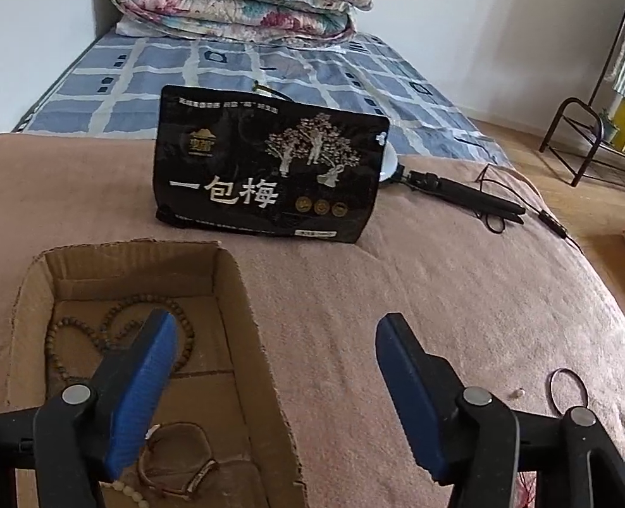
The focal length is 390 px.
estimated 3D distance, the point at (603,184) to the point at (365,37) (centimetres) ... 170
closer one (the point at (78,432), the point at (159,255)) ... point at (78,432)
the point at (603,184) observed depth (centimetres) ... 185
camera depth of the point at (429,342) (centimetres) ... 38
